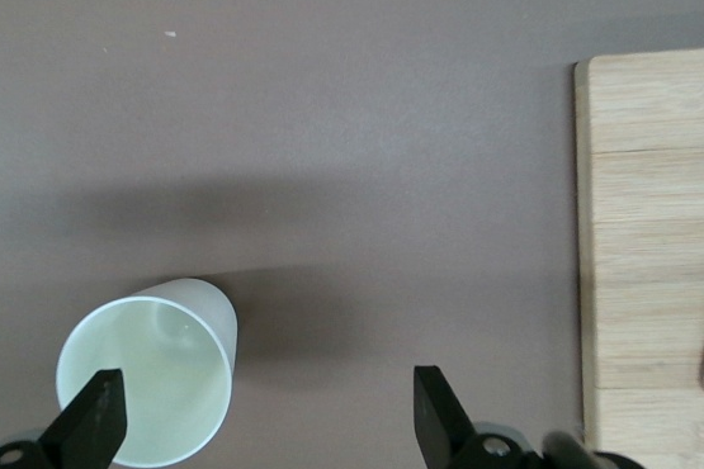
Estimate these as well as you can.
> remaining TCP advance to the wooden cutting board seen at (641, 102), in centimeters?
Approx. 10.8cm.
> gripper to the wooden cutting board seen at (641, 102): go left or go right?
Right.
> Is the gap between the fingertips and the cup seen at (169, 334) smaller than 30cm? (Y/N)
Y.
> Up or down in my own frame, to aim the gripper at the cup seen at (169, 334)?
Down.
